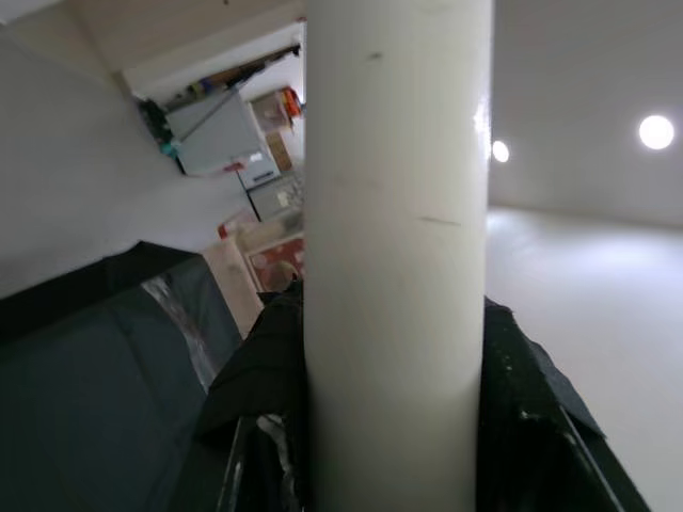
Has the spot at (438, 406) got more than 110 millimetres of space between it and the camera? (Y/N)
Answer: N
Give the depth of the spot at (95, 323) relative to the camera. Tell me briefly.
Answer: The camera is separated from the spot at (95, 323) by 362 millimetres.
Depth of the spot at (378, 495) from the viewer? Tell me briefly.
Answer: The spot at (378, 495) appears at a camera distance of 62 millimetres.
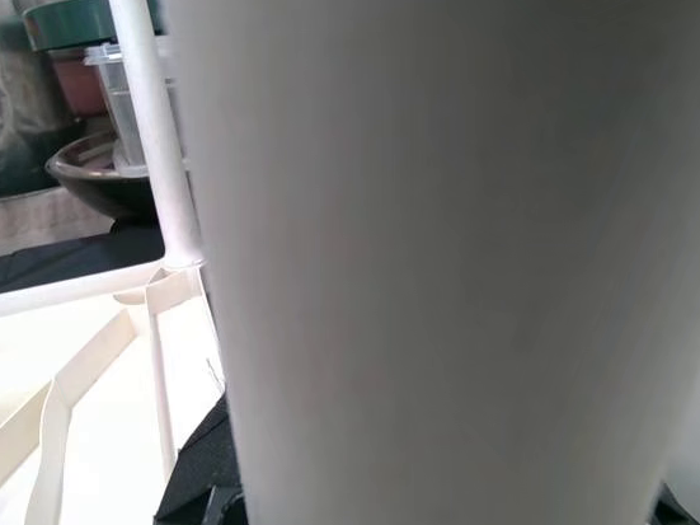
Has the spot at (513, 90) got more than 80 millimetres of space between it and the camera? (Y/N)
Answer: N
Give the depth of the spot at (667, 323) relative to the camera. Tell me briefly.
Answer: The camera is separated from the spot at (667, 323) by 50 millimetres.
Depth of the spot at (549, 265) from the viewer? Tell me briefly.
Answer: The spot at (549, 265) appears at a camera distance of 46 millimetres.
